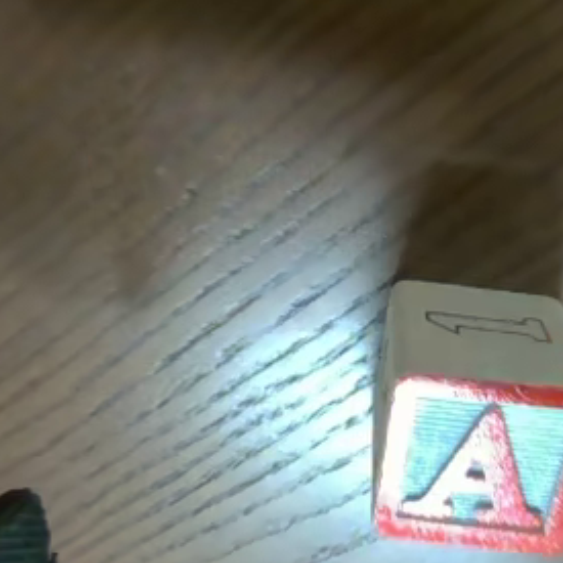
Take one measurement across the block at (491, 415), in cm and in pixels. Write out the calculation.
Actual span ≈ 3.9 cm
Endpoints: (477, 545), (505, 293)
Span in pixels = √((505 - 477)² + (545 - 293)²) = 254 px
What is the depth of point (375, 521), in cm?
9.7
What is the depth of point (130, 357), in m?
0.122
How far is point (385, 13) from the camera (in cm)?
9.5
